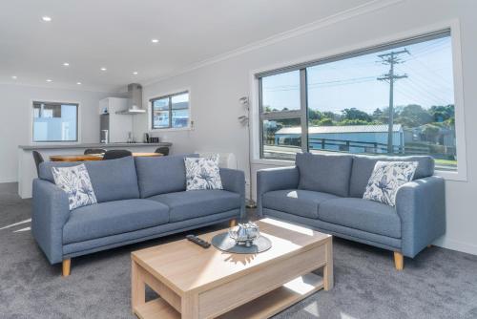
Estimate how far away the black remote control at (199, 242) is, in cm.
189.4
